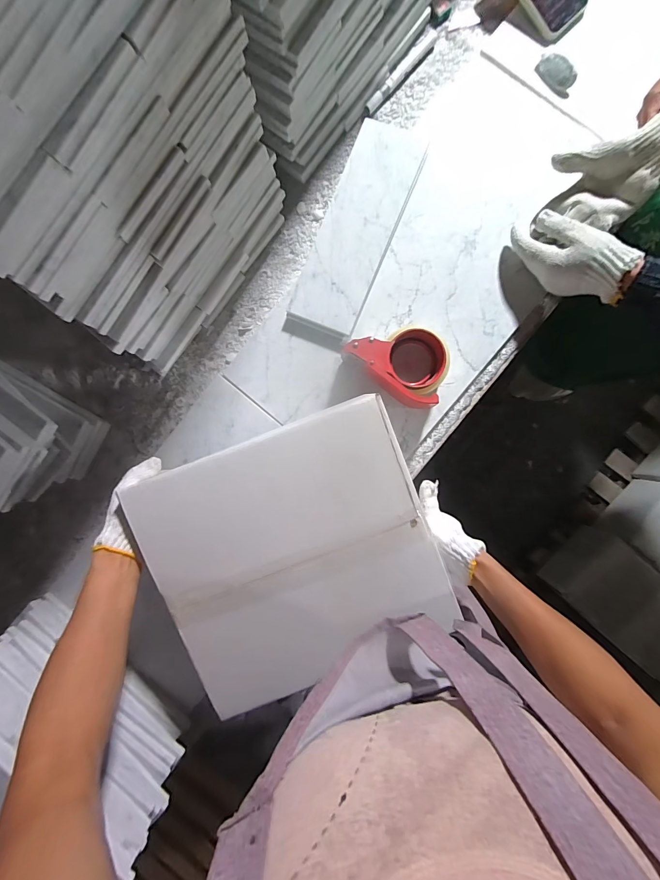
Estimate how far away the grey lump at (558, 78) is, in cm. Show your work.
Edge pixels: (541, 56), (571, 86)
True size ≈ 6.1 cm
Size in pixels = sqrt((571 - 541)^2 + (86 - 56)^2) = 42 px
Focal length ≈ 350 px
Distance = focal length * true size / size in pixels = 350 * 6.1 / 42 = 50.8 cm
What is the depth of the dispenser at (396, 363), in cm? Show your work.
Edge pixels: (343, 352), (448, 352)
True size ≈ 14.6 cm
Size in pixels = 448 - 343 = 105 px
Distance = focal length * true size / size in pixels = 350 * 14.6 / 105 = 48.7 cm
